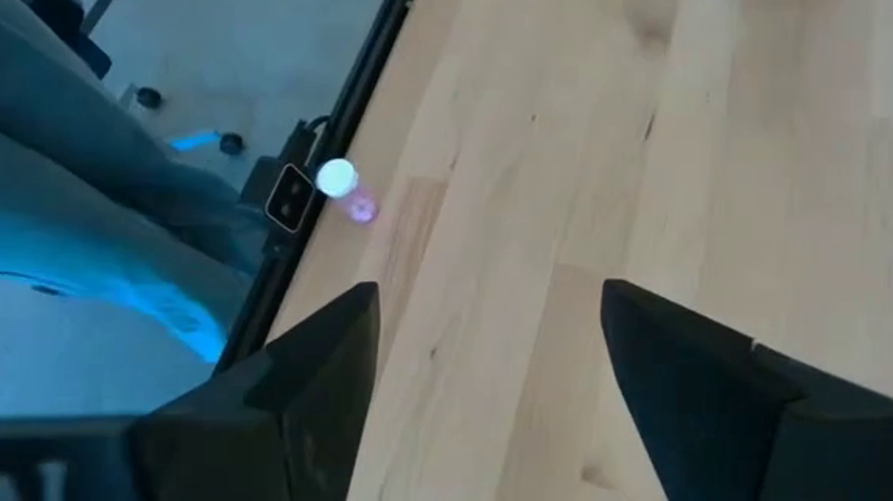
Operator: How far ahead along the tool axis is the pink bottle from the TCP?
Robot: 24.0 centimeters.
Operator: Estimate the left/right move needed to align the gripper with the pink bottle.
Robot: 9.1 centimeters to the left.
